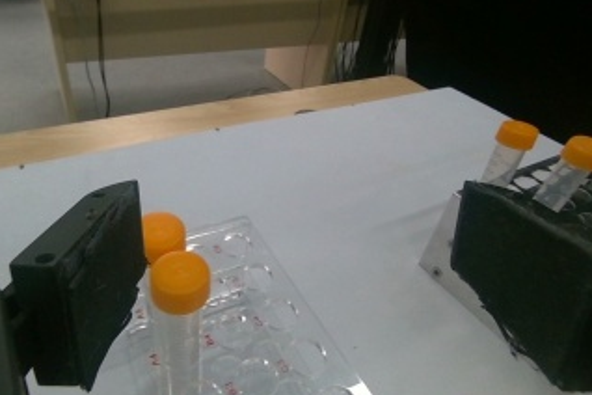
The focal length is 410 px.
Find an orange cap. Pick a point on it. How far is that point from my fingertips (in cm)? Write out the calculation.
Where the fingertips would meet: at (292, 204), depth ~ 11.2 cm
Orange cap: at (179, 271), depth ~ 14.0 cm
Ahead = object depth - fingertip depth = 14.0 - 11.2 = 2.8 cm
Right of the fingertips ~ -3.6 cm
Down from the fingertips ~ 2.3 cm
Straight-line distance = sqrt(ahead**2 + right**2 + down**2) = sqrt(2.8**2 + (-3.6)**2 + 2.3**2) = 5.1 cm
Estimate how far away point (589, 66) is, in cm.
93.7
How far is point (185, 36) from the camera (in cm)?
154.3
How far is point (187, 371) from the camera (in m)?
0.164
